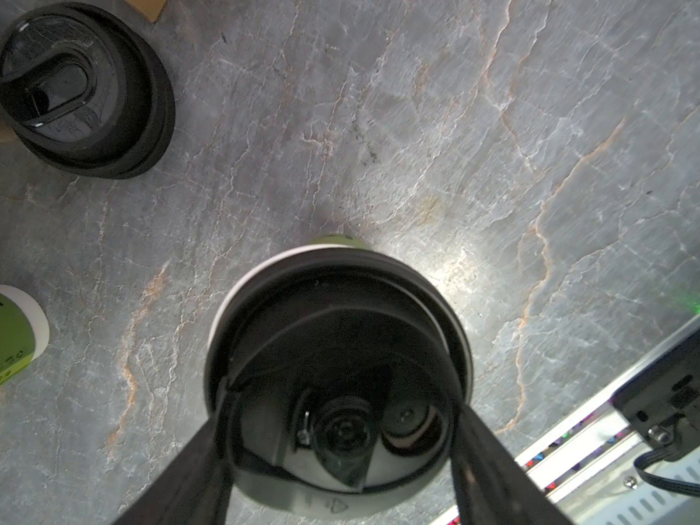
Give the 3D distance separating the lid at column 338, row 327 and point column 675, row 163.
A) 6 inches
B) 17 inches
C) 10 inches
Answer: C) 10 inches
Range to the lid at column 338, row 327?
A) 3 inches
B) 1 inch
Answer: A) 3 inches
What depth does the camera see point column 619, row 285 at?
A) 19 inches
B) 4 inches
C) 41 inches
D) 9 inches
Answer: D) 9 inches
